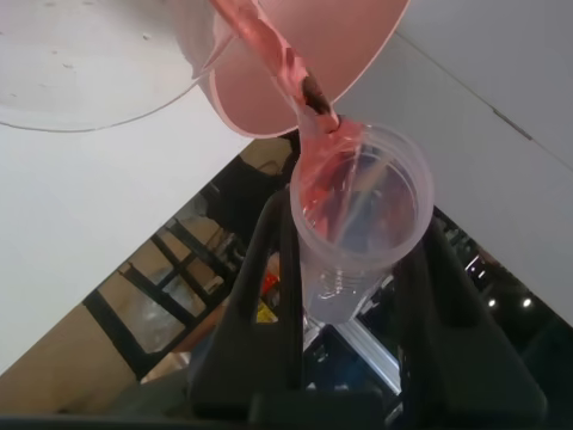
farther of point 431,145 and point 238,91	Point 431,145.
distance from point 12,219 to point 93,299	66.4 cm.
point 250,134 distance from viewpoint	21.3 cm.
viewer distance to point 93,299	84.0 cm.
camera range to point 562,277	46.0 cm.
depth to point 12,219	24.5 cm.
